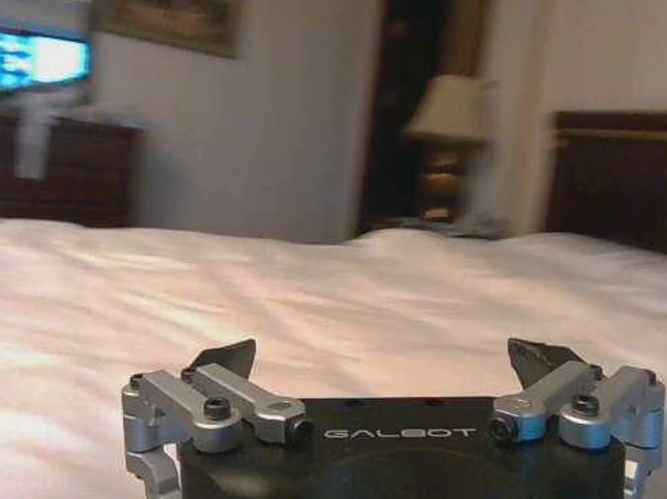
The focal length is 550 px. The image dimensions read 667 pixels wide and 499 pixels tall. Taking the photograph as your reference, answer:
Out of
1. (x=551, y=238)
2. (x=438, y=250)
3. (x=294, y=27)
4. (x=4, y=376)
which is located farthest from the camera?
(x=294, y=27)

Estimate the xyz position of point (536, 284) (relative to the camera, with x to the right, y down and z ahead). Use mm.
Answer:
(466, 80, 1255)

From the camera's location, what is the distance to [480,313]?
1134 millimetres

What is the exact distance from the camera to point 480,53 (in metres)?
2.861

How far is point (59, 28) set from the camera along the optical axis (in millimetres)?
2973

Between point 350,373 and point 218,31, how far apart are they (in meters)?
3.116

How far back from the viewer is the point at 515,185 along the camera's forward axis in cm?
263.8

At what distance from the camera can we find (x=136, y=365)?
68.1 cm

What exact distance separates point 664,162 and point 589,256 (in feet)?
1.674

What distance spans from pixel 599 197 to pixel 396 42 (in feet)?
6.930

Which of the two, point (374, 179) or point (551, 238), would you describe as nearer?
point (551, 238)

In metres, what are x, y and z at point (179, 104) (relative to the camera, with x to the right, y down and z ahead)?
(-0.941, -0.893, 3.370)

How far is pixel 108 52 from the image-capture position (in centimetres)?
313.3

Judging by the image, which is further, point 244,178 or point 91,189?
point 244,178

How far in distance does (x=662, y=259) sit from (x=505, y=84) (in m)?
1.241

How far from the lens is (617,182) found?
210.8 centimetres

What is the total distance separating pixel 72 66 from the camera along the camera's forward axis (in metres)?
3.037

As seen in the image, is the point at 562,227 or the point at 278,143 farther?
the point at 278,143

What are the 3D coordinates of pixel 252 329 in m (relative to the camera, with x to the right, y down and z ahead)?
(-0.126, 0.123, 0.871)

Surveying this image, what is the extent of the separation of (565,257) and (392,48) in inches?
96.21

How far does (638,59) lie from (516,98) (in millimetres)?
632

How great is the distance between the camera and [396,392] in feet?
2.355

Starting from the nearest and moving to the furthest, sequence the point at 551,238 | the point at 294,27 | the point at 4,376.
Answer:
the point at 4,376
the point at 551,238
the point at 294,27
